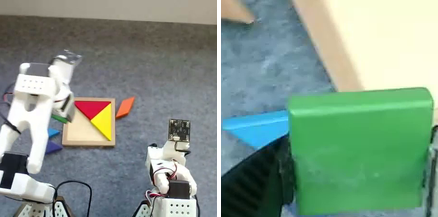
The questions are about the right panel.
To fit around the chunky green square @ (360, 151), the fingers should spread 3.9 cm.
